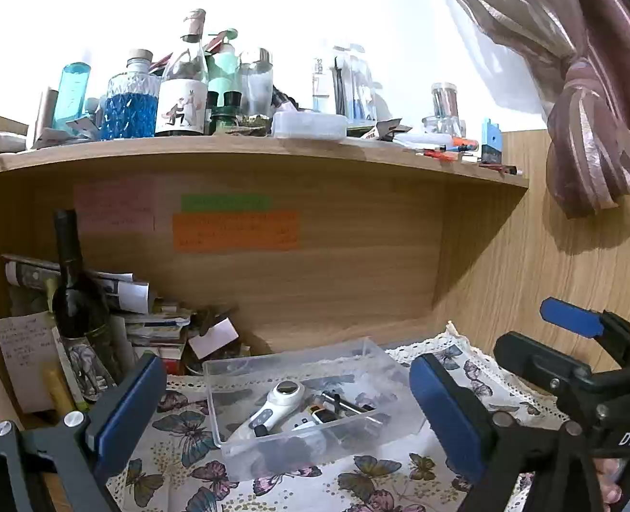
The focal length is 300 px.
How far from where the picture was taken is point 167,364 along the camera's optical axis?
35.5 centimetres

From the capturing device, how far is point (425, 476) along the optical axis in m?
0.255

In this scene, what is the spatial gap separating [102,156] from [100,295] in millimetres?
161

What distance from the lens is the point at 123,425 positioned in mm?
62

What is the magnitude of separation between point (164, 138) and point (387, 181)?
41.6cm

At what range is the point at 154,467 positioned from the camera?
233 mm

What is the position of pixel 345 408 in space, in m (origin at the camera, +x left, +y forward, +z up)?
(-0.047, 0.373, -0.213)

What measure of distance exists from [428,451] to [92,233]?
587mm

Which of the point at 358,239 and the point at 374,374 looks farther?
the point at 358,239

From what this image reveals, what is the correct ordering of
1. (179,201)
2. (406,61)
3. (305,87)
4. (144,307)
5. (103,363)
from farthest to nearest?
(406,61), (305,87), (179,201), (144,307), (103,363)

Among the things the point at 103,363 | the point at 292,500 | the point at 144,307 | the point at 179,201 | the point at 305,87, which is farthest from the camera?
the point at 305,87

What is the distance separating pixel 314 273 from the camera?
52.3cm

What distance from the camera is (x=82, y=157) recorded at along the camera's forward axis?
0.187 metres

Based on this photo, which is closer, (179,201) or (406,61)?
(179,201)

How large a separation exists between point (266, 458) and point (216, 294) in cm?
29.2

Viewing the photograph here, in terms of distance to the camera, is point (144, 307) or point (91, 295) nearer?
point (91, 295)

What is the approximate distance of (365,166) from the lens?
0.329m

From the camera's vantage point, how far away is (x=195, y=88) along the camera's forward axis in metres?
0.239

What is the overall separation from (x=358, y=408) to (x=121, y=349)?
0.332 m

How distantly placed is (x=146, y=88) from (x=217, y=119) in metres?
0.086

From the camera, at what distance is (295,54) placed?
0.449 meters

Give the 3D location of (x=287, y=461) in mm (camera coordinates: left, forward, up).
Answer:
(25, 258, -219)

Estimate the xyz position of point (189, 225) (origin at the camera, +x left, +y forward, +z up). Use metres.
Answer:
(0.197, 0.434, 0.049)
